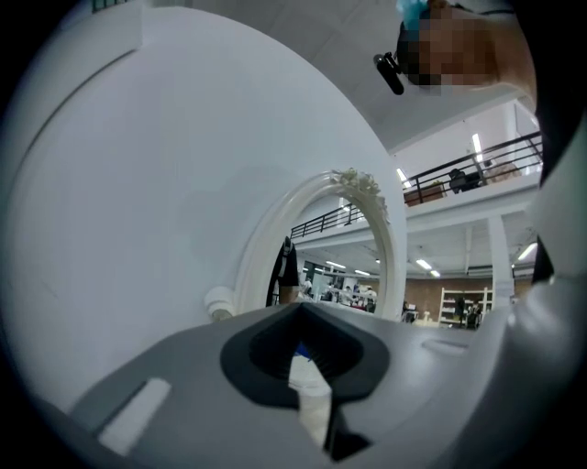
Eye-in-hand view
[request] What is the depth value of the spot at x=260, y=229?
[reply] 24.0 cm.
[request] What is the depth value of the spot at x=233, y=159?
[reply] 25.7 cm.
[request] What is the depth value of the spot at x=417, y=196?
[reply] 231.5 cm.
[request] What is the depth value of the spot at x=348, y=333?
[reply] 6.0 cm.
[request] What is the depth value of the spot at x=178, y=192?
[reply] 19.8 cm.
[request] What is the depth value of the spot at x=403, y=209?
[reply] 70.4 cm.
